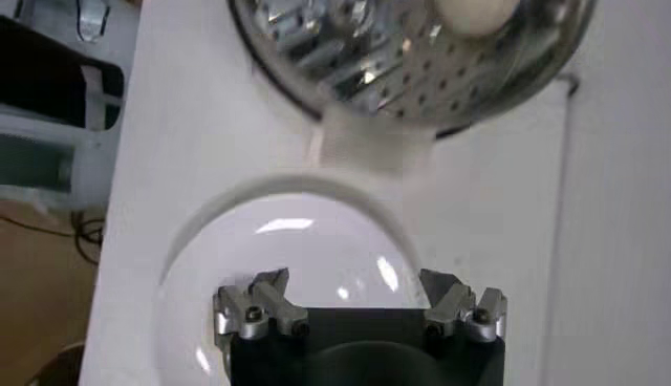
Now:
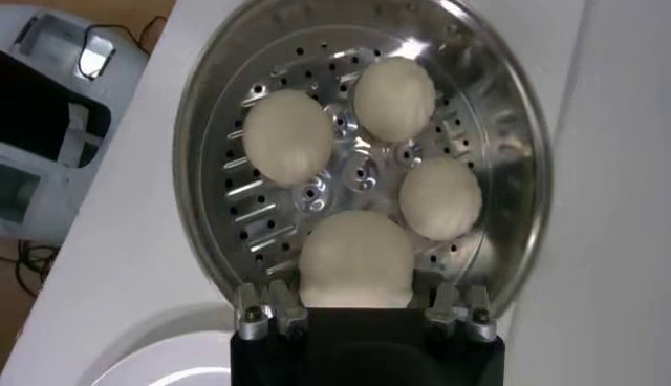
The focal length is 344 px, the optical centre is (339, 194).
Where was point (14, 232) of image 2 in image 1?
[65, 202]
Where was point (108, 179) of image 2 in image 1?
[143, 77]
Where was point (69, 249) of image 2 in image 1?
[125, 148]
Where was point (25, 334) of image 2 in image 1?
[108, 229]
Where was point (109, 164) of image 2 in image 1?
[140, 61]
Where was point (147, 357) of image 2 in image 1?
[221, 231]
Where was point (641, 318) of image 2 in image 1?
out of view
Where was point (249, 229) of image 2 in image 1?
[295, 50]
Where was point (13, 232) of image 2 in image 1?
[64, 202]
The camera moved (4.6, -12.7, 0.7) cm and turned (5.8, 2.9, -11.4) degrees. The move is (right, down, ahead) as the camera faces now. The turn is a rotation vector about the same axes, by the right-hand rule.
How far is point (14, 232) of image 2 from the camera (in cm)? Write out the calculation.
Same point in image 1: (65, 202)
Lens distortion: small
Corrected for the turn = (65, 202) rotated by (-5.8, -2.9, 11.4) degrees = (36, 179)
Parallax in y = 179 - 232 = -53 px
Pixels from centre = 179 - 194 = -15 px
Depth = (focal length * move down - pixels from centre * move ahead) / parallax = (344 * (-12.7) - (-15) * 0.7) / (-53) = (-4368.8 - (-10.5)) / (-53) = -4358.3 / (-53) = 82.2 cm
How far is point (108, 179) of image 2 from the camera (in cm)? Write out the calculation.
Same point in image 1: (143, 77)
Lens distortion: small
Corrected for the turn = (143, 77) rotated by (-5.8, -2.9, 11.4) degrees = (150, 74)
Parallax in y = 74 - 179 = -105 px
Pixels from centre = 74 - 194 = -120 px
Depth = (focal length * move down - pixels from centre * move ahead) / parallax = (344 * (-12.7) - (-120) * 0.7) / (-105) = (-4368.8 - (-84)) / (-105) = -4284.8 / (-105) = 40.8 cm
